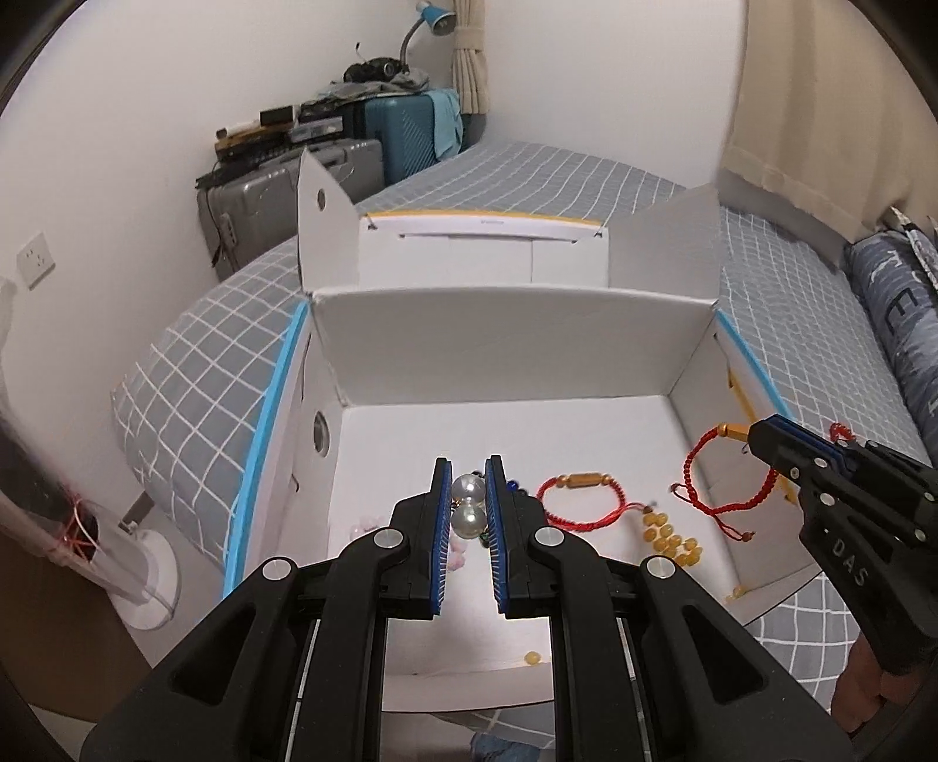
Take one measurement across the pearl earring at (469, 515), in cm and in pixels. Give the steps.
Actual size ≈ 2.2 cm
Endpoints: (469, 473), (469, 540)
Size in pixels = 540 − 473 = 67 px
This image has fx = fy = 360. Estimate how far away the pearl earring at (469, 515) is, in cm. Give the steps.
Depth = focal length × actual size / size in pixels = 360 × 2.2 / 67 = 11.8 cm
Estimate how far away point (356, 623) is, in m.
0.052
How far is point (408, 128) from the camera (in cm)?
80.8
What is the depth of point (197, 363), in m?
0.331
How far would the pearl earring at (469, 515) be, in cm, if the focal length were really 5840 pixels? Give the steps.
Depth = focal length × actual size / size in pixels = 5840 × 2.2 / 67 = 191.8 cm
